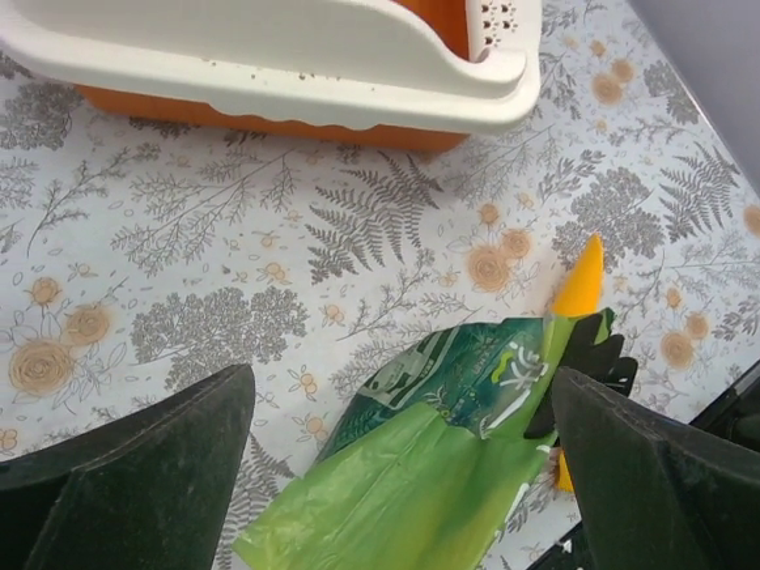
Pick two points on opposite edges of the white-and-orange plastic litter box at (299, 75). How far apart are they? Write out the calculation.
Physical size ≈ 34.5 cm
Edges: (46, 75), (539, 75)
Size in pixels = 539 − 46 = 493 px
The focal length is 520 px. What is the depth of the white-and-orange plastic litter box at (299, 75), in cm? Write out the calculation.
Distance from the camera = focal length × physical size / size in pixels = 520 × 34.5 / 493 = 36.4 cm
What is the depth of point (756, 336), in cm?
56.2
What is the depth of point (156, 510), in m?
0.093
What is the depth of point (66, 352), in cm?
36.8
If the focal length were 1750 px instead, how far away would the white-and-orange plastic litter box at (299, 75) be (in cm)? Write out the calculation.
Distance from the camera = focal length × physical size / size in pixels = 1750 × 34.5 / 493 = 122.5 cm
